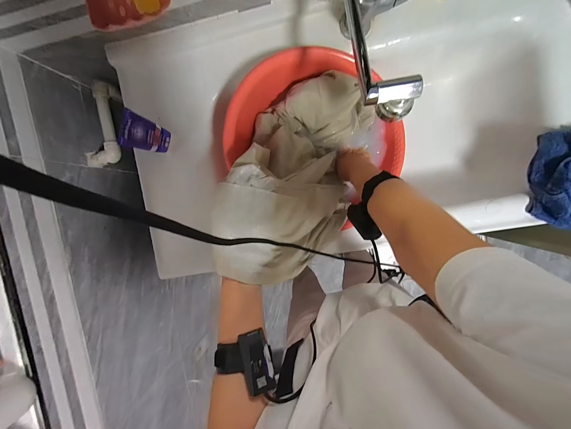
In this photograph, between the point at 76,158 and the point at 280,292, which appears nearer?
the point at 76,158

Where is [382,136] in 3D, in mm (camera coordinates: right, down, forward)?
(217, -176, 562)

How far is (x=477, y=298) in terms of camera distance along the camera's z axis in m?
0.197

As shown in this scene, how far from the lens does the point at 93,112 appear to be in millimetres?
669

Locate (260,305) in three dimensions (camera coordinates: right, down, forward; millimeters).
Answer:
(-38, 135, 373)

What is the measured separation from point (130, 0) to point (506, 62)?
2.232 ft

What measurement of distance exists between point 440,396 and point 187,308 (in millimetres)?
965

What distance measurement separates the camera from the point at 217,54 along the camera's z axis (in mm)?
500

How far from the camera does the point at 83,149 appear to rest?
626 mm

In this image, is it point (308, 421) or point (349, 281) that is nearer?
point (308, 421)

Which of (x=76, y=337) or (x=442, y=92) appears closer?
(x=76, y=337)

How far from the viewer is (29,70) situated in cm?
52.9

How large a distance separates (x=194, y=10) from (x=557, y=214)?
2.506ft

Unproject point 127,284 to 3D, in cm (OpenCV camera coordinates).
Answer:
(-43.7, 19.3, 69.1)

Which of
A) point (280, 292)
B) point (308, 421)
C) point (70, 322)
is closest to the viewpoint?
point (308, 421)

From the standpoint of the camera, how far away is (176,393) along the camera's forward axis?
2.678ft

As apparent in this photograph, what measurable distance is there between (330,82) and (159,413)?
0.987m

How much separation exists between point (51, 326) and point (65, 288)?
73 millimetres

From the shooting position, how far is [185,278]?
974 mm

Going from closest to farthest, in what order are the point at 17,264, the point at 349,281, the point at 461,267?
the point at 461,267
the point at 17,264
the point at 349,281

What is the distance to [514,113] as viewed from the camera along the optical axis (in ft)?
1.632

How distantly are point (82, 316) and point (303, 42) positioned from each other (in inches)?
29.24

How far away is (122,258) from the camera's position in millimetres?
685
